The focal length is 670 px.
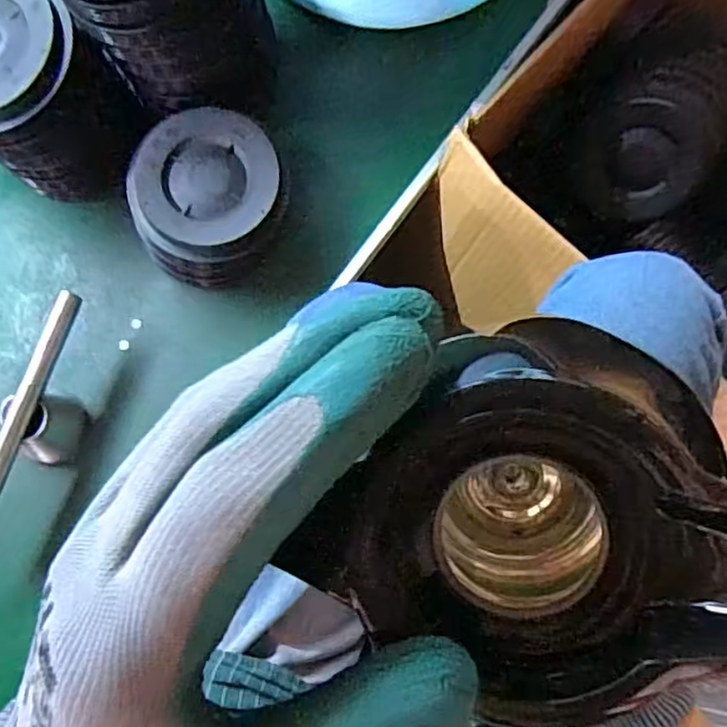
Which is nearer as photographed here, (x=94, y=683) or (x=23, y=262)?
(x=94, y=683)

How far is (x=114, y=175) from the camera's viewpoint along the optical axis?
1.818ft

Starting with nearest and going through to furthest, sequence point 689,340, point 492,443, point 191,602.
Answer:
1. point 191,602
2. point 492,443
3. point 689,340

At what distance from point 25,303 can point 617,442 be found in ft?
1.724

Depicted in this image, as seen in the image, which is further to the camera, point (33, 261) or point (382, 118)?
point (382, 118)

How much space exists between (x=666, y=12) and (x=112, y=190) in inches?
25.44

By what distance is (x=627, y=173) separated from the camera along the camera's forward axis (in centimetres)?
70.9

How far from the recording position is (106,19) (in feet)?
1.648

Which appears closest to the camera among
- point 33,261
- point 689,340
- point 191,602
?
point 191,602

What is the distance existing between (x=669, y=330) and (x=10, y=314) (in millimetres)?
496

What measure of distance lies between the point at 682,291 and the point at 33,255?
49.9 centimetres

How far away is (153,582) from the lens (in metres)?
0.125

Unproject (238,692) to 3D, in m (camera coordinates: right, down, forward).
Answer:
(-0.027, 0.070, 0.132)

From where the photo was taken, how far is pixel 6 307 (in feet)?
1.810

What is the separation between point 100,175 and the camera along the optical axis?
1.826 ft

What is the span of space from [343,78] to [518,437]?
1.780 feet

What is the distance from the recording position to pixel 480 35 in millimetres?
665

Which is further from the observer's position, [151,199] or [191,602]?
[151,199]

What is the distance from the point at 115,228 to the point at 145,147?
81 mm

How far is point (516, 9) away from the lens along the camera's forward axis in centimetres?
66.1

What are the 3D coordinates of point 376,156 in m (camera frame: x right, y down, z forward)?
(0.008, -0.189, 0.664)

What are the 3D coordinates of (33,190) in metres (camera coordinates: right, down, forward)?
(-0.293, -0.150, 0.588)

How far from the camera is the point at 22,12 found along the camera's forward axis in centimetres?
47.8
